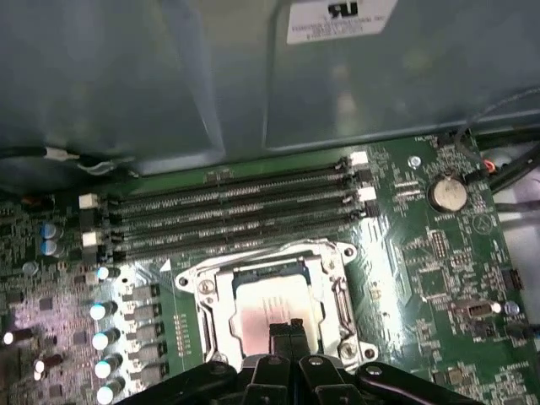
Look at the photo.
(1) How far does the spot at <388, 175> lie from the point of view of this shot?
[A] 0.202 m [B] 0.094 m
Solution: [A]
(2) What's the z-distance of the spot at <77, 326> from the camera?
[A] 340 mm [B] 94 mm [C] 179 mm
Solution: [C]
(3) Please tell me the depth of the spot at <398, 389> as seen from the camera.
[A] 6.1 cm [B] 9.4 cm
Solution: [B]
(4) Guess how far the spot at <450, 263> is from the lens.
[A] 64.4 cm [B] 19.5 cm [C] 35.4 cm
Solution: [B]
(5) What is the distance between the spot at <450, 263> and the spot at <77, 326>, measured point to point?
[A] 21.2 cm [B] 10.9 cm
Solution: [A]
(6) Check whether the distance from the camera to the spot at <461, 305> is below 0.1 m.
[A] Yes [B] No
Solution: [B]
